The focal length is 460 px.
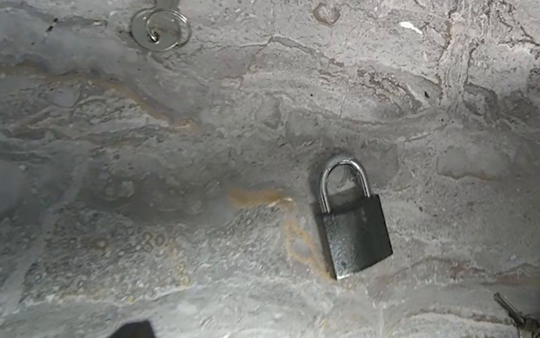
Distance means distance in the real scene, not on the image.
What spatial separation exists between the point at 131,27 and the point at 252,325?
130 mm

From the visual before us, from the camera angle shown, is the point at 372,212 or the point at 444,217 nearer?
the point at 372,212

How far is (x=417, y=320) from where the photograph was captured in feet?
0.787

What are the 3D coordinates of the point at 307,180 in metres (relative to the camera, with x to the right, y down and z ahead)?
(0.019, 0.004, 0.227)

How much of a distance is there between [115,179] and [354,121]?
0.108 metres

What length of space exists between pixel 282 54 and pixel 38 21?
97 mm

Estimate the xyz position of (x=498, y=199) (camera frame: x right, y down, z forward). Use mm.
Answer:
(134, 18, 254)

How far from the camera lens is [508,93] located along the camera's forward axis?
258 millimetres

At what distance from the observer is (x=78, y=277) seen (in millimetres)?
205

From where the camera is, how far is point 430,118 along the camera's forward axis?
24.4cm

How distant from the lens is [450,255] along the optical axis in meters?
0.246

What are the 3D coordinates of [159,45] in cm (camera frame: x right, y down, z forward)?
(-4.5, -5.1, 21.1)

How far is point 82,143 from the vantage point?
0.205m

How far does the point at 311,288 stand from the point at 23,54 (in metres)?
0.149

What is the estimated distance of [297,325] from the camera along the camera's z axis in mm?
225

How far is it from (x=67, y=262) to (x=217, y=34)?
10.2cm

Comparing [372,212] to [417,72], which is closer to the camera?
[372,212]

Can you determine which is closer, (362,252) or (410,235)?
(362,252)

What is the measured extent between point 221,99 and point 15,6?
83mm

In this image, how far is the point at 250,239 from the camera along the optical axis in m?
0.220

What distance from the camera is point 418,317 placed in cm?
24.0
